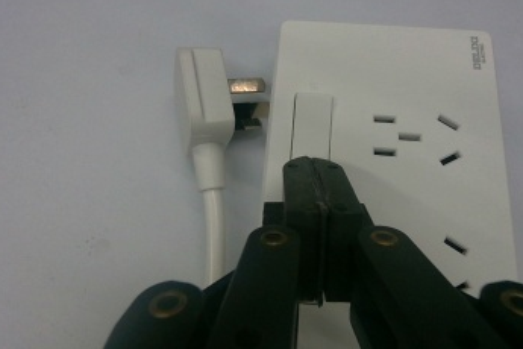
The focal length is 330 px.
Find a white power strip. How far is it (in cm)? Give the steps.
Pixel: (385, 106)
Opposite edges: (267, 151), (503, 164)
Size in pixels = √((503 − 267)² + (164 − 151)²) = 236 px
True size ≈ 8.3 cm
Distance = focal length × true size / size in pixels = 330 × 8.3 / 236 = 11.6 cm
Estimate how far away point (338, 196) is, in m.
0.080
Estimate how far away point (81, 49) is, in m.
0.161
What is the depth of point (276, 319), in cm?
5.1
